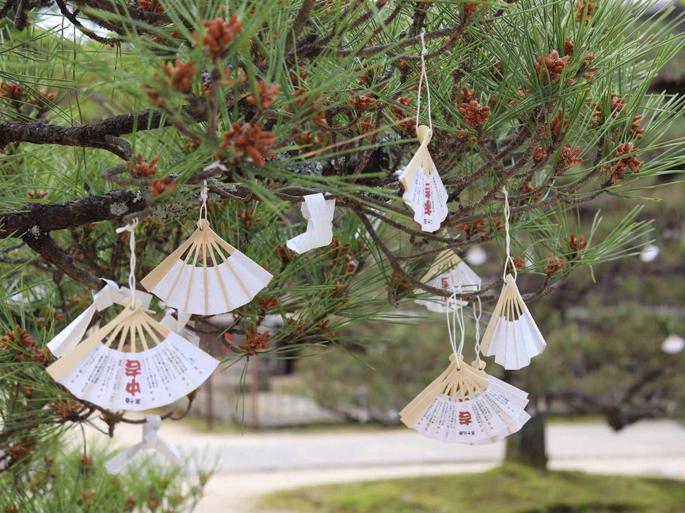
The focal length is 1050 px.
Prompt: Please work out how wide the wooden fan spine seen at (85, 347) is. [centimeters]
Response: 1.1cm

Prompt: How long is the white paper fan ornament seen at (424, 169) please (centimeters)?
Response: 17.5cm

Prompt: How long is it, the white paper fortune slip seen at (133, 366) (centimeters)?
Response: 14.5cm

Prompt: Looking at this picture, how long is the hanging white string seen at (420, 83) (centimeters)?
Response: 8.9cm

